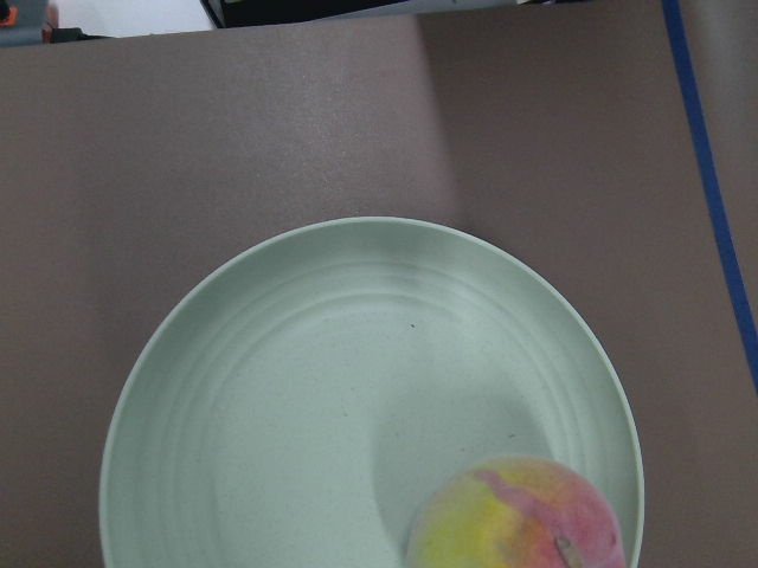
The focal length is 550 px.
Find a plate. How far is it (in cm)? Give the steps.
Location: (364, 355)
Endpoints: (122, 392), (622, 392)
Apparent span = 622 − 122 = 500 px
Real span ≈ 21.7 cm
Distance = focal length × real span ÷ apparent span = 550 × 21.7 ÷ 500 = 23.9 cm
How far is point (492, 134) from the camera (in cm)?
29.7
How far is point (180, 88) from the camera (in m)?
0.281
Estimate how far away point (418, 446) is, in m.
0.256
